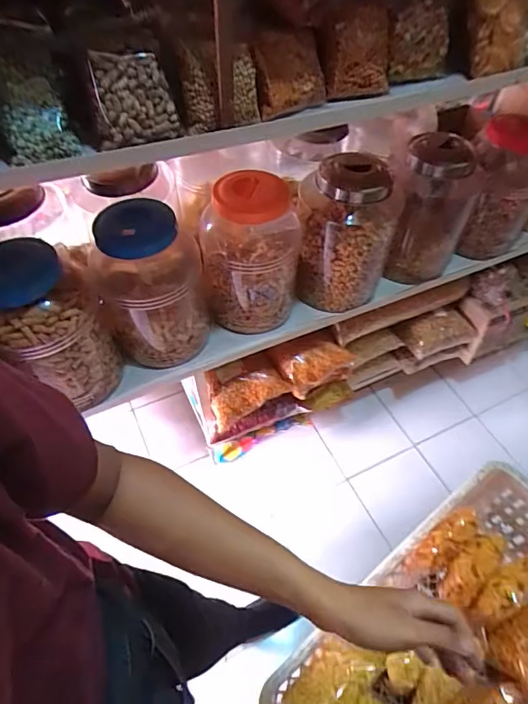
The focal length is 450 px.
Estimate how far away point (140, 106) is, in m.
0.602
